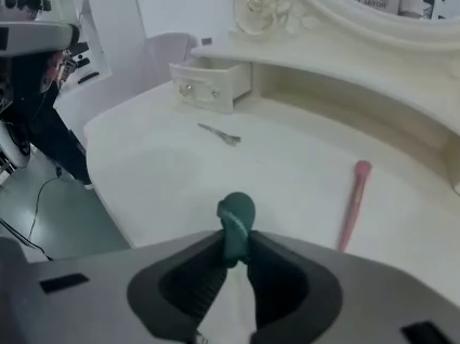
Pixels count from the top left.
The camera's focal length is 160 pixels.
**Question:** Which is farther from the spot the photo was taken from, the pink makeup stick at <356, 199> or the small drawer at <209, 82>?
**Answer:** the small drawer

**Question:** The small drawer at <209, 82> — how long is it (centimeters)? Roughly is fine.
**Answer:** ~15 cm

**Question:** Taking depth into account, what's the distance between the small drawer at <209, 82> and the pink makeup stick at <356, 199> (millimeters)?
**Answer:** ~265 mm

